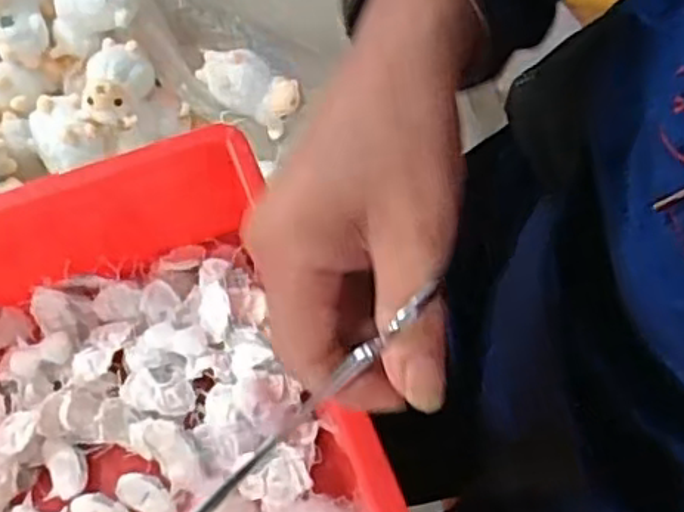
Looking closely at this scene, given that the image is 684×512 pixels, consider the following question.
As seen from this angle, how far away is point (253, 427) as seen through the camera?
0.441 meters

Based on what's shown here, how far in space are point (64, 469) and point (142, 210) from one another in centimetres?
14.0

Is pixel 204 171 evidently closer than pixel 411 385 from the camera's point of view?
No

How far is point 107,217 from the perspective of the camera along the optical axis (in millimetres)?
448

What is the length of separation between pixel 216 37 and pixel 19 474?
70.9 cm

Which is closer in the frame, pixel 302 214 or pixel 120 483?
pixel 302 214

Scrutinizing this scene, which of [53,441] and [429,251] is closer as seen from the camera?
[429,251]

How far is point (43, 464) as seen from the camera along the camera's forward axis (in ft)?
1.457

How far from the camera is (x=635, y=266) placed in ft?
1.191

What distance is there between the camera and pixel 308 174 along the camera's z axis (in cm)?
27.9

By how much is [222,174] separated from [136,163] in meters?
0.050

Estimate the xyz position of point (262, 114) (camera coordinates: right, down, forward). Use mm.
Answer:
(-91, -162, 958)

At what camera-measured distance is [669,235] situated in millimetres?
322

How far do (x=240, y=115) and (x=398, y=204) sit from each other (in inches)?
27.94

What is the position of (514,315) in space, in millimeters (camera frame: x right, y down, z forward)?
(95, 32, 461)

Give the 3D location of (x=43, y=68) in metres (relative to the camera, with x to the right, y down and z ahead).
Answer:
(-0.330, -0.208, 0.935)

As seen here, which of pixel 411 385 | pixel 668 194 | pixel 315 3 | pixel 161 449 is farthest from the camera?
pixel 315 3

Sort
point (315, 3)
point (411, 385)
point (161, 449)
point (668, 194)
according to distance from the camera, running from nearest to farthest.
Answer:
point (411, 385) < point (668, 194) < point (161, 449) < point (315, 3)

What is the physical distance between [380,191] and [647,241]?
13.5 centimetres

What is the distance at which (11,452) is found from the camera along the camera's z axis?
434 millimetres

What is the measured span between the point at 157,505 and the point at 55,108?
57.9cm

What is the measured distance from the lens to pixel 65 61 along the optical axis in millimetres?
941

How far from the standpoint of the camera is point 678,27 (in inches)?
12.99
